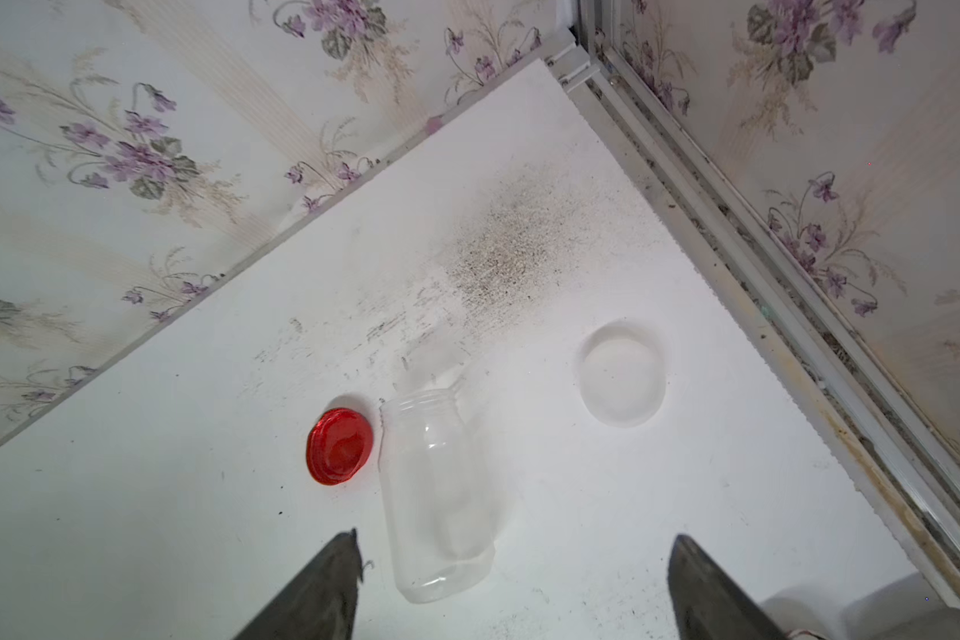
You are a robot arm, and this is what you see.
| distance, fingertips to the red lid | 32cm |
